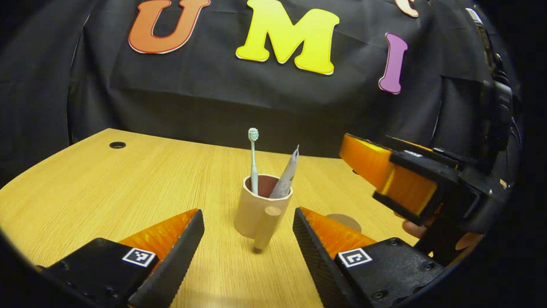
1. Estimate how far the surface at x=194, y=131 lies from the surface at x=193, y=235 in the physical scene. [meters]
0.532 meters.
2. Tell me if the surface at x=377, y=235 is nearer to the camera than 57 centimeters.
Yes.
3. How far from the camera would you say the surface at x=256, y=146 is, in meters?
0.641 meters.
